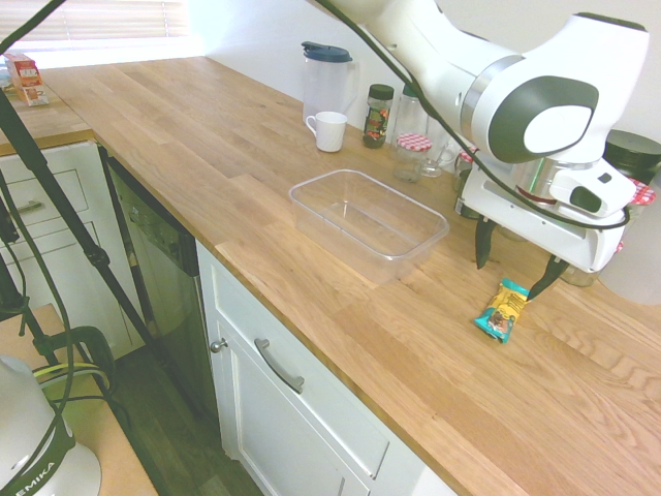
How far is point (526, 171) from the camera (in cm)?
46.0
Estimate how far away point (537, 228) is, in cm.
50.4
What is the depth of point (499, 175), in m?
0.518
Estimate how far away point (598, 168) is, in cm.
44.4
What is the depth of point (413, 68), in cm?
42.9
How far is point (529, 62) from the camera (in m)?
0.363
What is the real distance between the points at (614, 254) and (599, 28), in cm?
24.6
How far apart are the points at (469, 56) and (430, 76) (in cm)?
4.4
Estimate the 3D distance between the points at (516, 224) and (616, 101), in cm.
18.0
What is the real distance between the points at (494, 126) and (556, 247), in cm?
21.0
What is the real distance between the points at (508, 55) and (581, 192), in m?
0.164
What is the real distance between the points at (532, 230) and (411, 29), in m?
0.286
